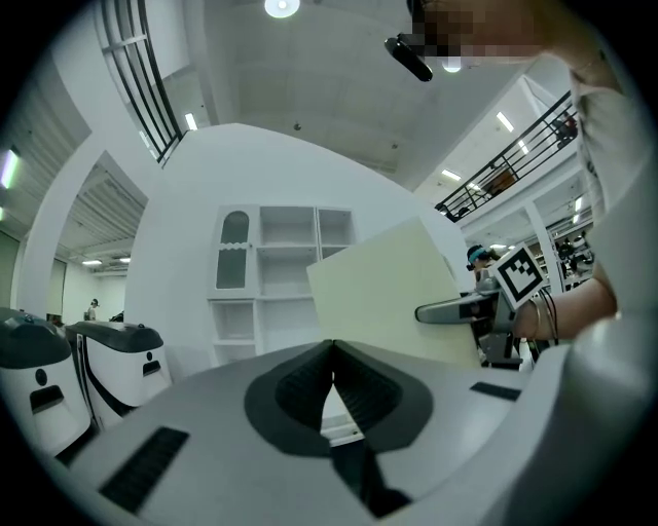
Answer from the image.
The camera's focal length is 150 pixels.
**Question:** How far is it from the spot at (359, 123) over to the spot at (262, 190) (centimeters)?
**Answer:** 416.0 cm

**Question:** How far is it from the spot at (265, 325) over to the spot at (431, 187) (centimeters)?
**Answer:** 730.7 cm

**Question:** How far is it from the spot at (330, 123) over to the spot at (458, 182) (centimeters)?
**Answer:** 562.8 cm

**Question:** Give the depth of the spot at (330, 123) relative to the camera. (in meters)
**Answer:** 3.445 m

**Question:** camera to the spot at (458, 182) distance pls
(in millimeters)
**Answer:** 4991 mm

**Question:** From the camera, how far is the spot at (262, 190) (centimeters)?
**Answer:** 129.3 cm

